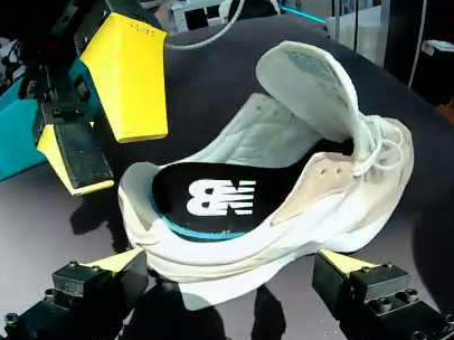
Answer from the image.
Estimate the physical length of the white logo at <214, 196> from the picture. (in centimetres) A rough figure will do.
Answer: 4 cm
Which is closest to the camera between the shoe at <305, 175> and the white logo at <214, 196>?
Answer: the shoe
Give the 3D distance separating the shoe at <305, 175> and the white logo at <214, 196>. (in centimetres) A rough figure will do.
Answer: 6 cm
